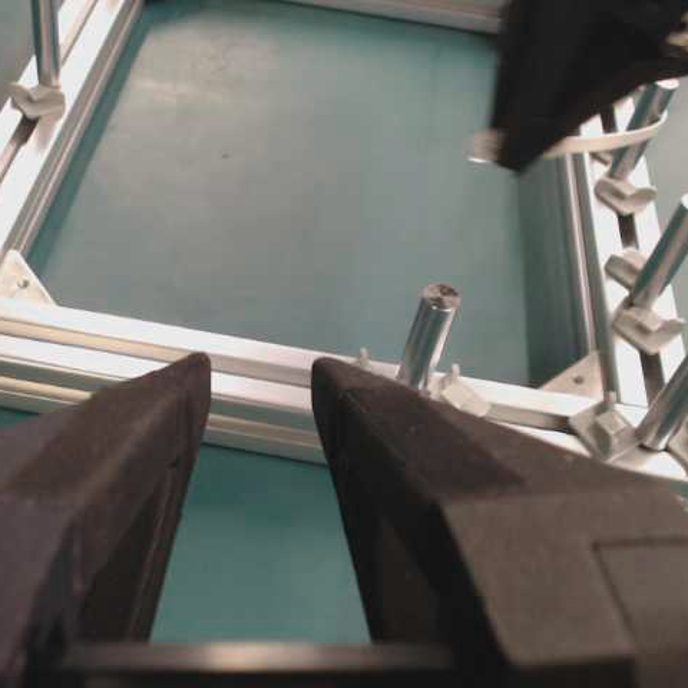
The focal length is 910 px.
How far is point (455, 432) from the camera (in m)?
0.099
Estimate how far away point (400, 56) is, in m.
0.532
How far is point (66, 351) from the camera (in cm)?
33.8
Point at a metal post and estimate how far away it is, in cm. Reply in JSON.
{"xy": [440, 300], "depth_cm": 29.3}
